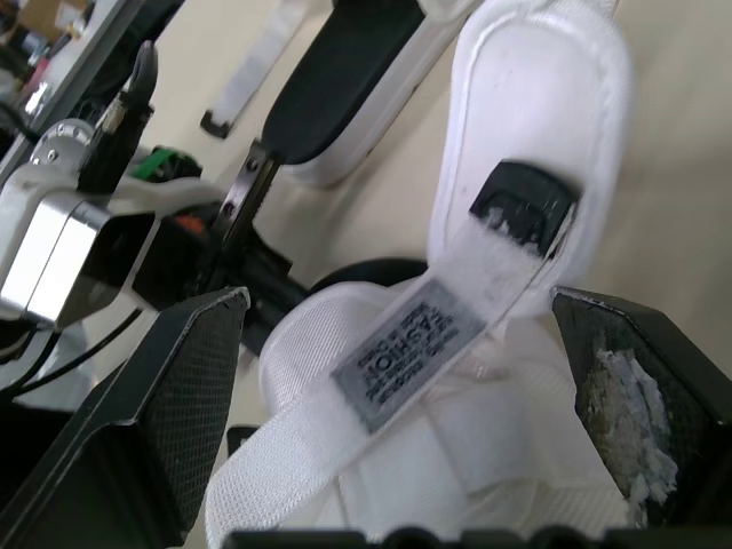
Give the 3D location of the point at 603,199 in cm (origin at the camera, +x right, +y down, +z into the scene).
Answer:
(6.0, -2.0, 11.1)

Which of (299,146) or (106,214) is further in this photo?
(299,146)

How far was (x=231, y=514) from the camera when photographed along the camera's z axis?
4.21 inches

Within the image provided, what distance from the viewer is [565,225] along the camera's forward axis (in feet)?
0.37

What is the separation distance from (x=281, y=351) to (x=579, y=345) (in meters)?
0.10

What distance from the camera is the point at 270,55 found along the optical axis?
34.3 cm

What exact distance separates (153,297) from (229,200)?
0.163 ft

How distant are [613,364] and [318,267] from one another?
0.570ft

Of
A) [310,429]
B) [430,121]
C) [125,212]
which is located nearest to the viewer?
[310,429]

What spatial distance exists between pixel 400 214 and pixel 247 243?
74 millimetres

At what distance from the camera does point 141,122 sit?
0.15 metres

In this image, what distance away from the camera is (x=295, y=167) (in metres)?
0.25

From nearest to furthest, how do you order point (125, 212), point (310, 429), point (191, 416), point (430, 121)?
point (191, 416) < point (310, 429) < point (125, 212) < point (430, 121)

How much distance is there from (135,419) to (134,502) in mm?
13

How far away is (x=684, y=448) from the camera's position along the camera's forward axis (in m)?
0.06

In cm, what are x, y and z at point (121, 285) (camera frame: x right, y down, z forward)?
(-9.1, 0.2, 16.7)

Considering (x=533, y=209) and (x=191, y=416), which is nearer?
(x=191, y=416)

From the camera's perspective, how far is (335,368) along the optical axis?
0.372 feet

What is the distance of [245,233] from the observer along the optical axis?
0.19m

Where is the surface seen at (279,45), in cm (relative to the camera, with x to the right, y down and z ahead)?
(-6.5, -18.2, 34.0)

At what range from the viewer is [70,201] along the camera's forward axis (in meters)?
0.14

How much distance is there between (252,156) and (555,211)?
122 mm

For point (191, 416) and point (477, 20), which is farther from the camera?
point (477, 20)
